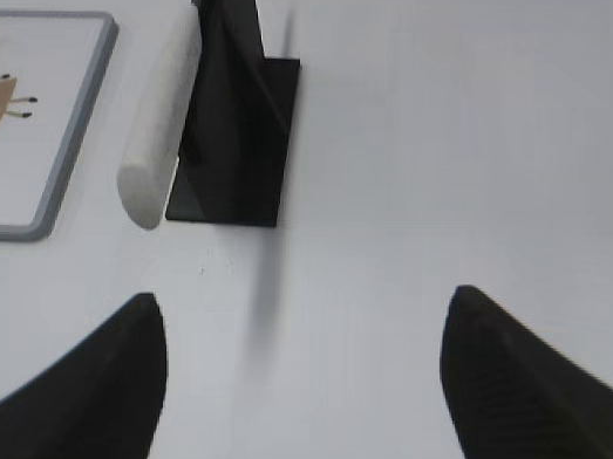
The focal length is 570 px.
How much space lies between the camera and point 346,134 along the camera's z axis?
43.8 centimetres

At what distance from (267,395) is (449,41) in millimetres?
319

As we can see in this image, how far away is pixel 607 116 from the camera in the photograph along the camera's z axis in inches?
17.06

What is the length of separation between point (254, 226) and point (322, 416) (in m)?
0.136

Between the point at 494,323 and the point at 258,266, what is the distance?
29.8 cm

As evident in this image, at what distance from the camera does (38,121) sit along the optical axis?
0.450 metres

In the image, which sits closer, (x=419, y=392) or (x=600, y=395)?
(x=600, y=395)

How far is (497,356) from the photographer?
0.305 ft

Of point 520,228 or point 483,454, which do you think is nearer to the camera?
point 483,454

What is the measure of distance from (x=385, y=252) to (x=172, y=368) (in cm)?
15.7

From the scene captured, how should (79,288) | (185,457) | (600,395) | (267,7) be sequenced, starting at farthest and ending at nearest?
(267,7)
(79,288)
(185,457)
(600,395)

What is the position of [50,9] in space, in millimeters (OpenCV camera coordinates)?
(-223, -192, 506)

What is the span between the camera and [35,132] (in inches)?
17.49

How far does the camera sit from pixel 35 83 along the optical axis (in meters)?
0.468

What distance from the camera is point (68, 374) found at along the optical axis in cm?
8.7

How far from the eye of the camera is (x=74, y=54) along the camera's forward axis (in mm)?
481

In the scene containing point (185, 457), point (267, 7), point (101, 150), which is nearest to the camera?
point (185, 457)

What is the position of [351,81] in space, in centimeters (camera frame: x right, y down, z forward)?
(3.6, -12.0, 46.2)

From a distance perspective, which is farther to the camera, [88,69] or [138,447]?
[88,69]

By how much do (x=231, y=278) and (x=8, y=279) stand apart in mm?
151

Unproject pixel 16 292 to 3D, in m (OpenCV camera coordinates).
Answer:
(-0.194, 0.042, 0.391)

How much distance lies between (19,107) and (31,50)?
0.060 m

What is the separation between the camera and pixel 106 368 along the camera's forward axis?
0.089 meters
